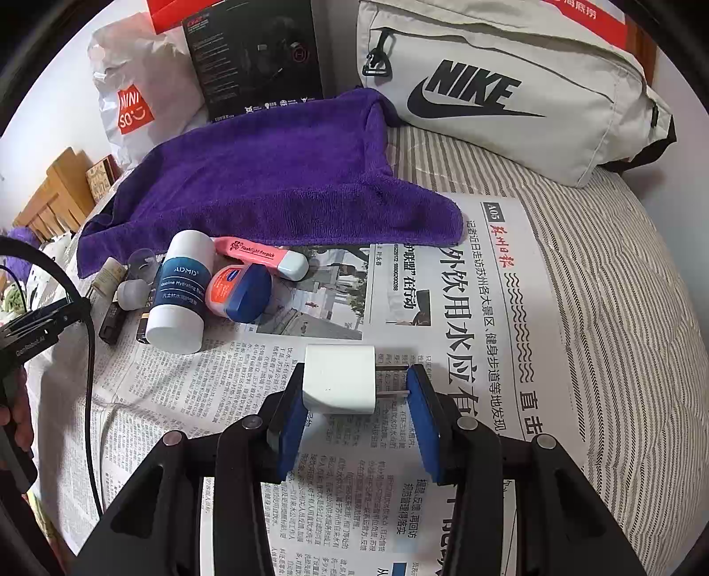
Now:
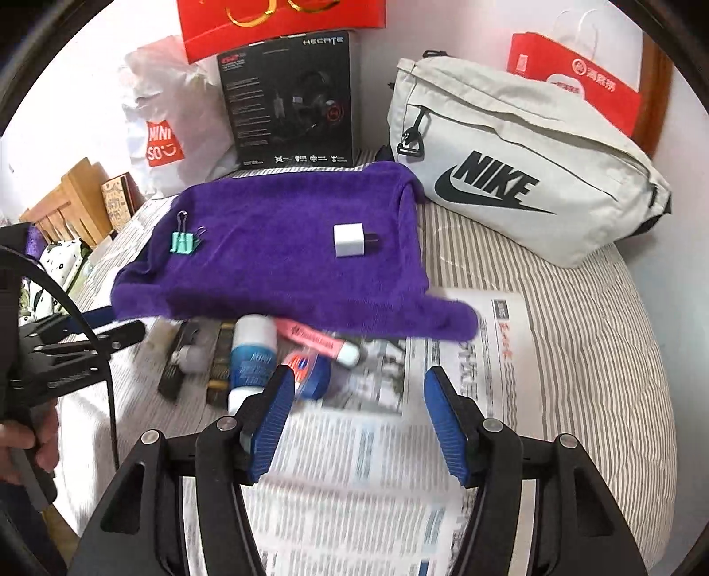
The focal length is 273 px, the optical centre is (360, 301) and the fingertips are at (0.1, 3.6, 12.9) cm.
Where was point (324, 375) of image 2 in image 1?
[257, 287]
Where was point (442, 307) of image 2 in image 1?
[411, 194]
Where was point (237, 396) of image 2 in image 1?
[152, 315]
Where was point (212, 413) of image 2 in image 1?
[143, 350]
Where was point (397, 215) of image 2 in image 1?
[364, 130]
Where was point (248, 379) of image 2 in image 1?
[167, 294]
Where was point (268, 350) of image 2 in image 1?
[196, 263]
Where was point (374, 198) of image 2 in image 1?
[341, 122]
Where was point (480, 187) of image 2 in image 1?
[456, 96]
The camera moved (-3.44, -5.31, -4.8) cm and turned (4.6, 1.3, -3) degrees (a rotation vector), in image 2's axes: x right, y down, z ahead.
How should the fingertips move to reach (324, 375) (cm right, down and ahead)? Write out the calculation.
Match in image 1: (257, 287)
Lens distortion: small
Corrected for the turn = (257, 287) rotated by (-4.6, -1.3, 3) degrees = (250, 303)
Disparity in x = 250 − 324 = -74 px
Pixels from centre = 250 − 360 = -110 px
Depth = (focal length × move right − pixels from centre × move ahead) ÷ disparity = (273 × (-3.44) − (-110) × (-4.8)) ÷ (-74) = (-939.12 − 528) ÷ (-74) = -1467.12 ÷ (-74) = 19.8 cm
Right of the camera ≈ -2.7 cm
Down from the camera ≈ 5.6 cm
From the fingertips = (right, down, depth) − fingertips = (-2.7, 5.6, 19.8) − (0.1, 3.6, 12.9) = (-2.8, 2.0, 6.9) cm
If I closed now, would that point be between the fingertips? no
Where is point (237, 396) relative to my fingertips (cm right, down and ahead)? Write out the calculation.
Match in image 1: (152, 315)
Lens distortion: too large to triangulate
Estimated depth ≈ 16.3 cm
Right of the camera ≈ -8.3 cm
Down from the camera ≈ 6.5 cm
From the fingertips = (right, down, depth) − fingertips = (-8.3, 6.5, 16.3) − (0.1, 3.6, 12.9) = (-8.4, 2.9, 3.4) cm
If I closed now, would that point be between the fingertips? no
